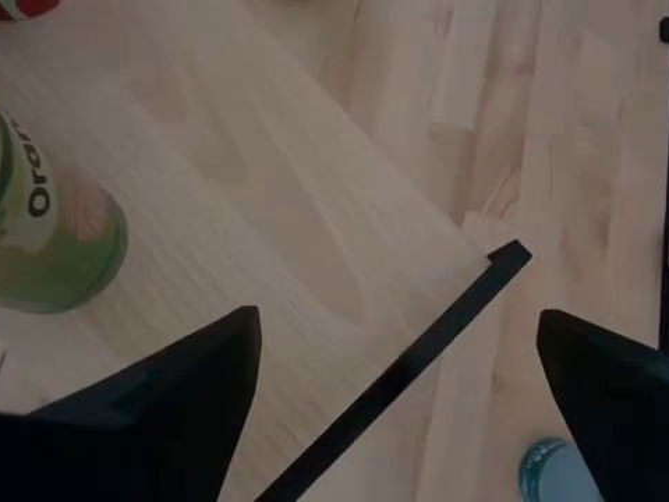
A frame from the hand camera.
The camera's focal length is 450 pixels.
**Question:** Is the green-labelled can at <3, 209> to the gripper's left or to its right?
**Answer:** left

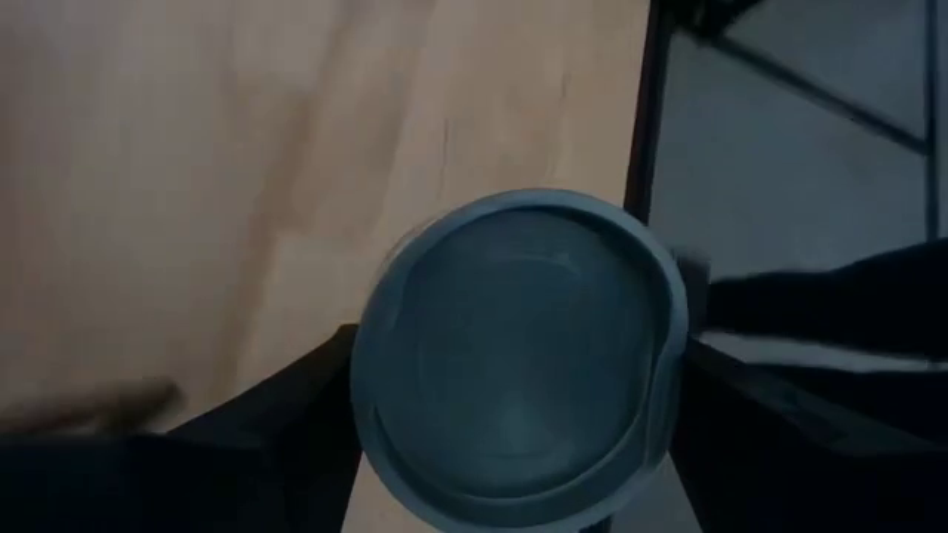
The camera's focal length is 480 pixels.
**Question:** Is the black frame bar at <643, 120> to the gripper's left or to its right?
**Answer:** right

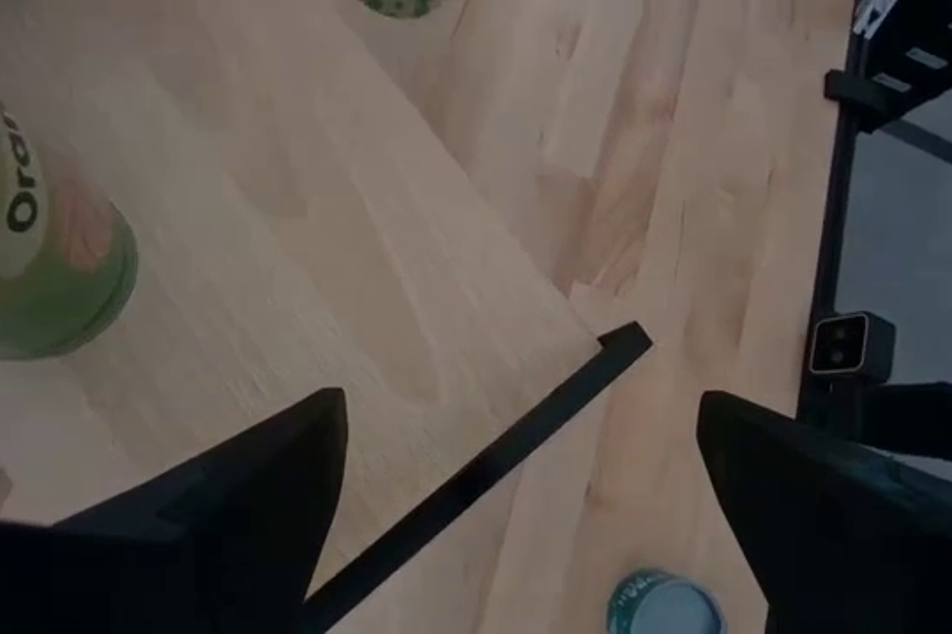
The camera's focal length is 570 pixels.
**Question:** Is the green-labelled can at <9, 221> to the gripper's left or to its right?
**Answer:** left

